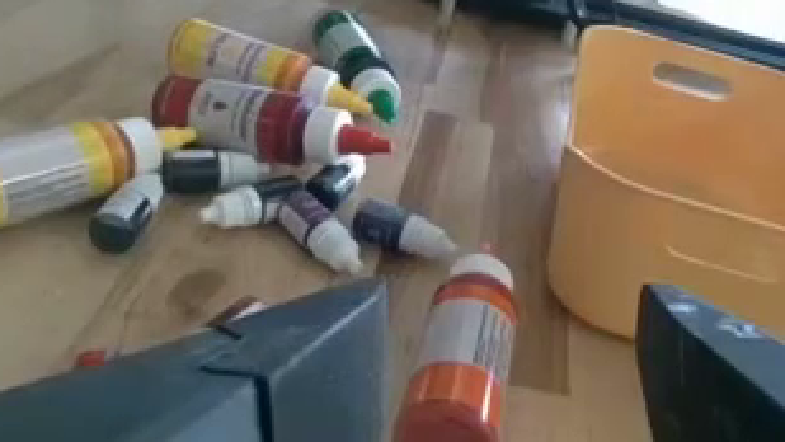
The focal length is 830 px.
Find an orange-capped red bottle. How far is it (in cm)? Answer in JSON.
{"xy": [448, 422], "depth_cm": 25.7}
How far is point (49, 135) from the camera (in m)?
0.34
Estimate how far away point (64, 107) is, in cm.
42.9
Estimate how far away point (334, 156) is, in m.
0.39
